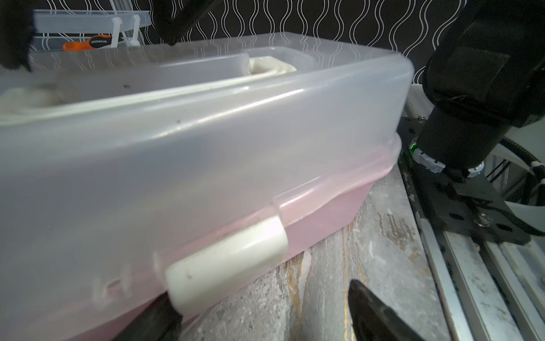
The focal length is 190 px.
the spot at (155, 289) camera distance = 3.0 inches
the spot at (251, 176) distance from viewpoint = 3.2 inches
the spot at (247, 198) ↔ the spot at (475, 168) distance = 9.5 inches
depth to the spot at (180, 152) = 2.4 inches
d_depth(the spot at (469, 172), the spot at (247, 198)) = 4.1 inches
